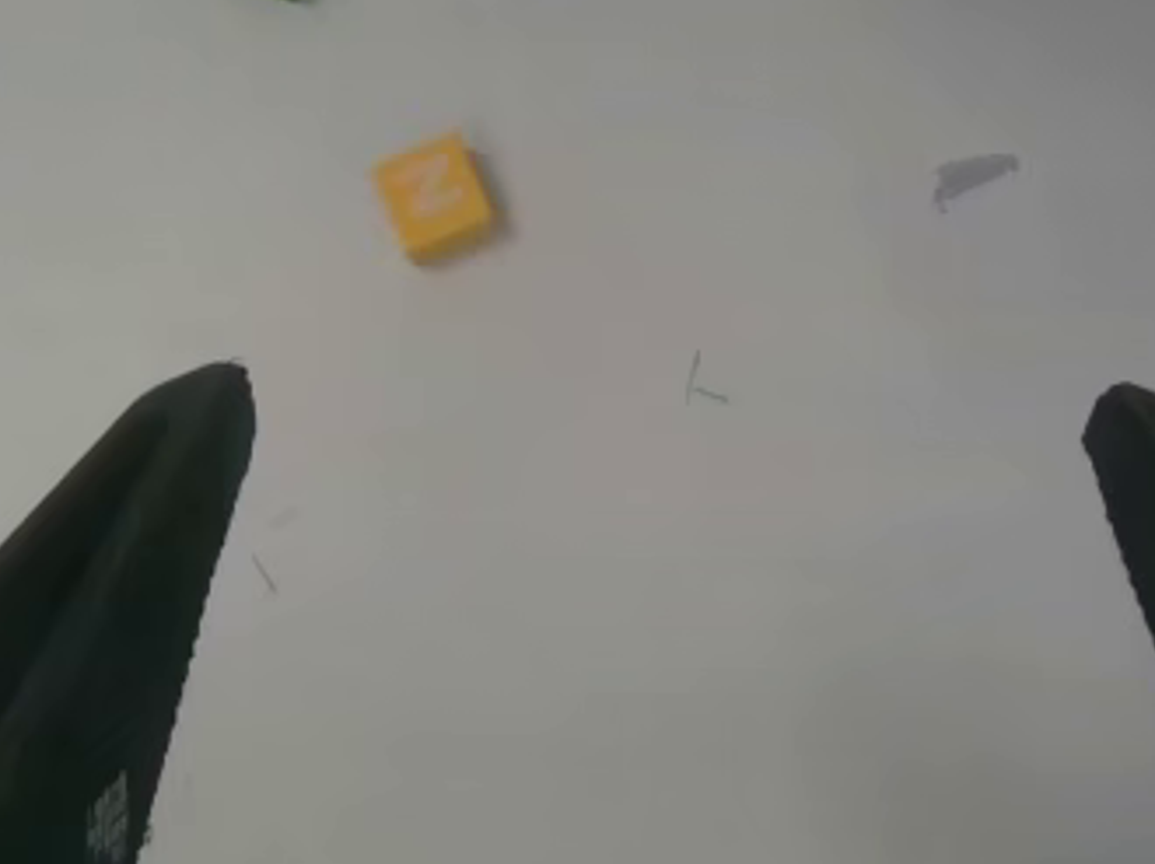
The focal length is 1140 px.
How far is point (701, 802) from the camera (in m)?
0.338
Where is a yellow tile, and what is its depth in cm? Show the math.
Location: (428, 180)
Opposite edges: (414, 148), (457, 251)
Size in pixels = √((457 − 414)² + (251 − 148)²) = 112 px
Real size ≈ 3.4 cm
Depth = focal length × real size / size in pixels = 1140 × 3.4 / 112 = 34.6 cm
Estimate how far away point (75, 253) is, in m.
0.362
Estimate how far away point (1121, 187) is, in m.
0.351
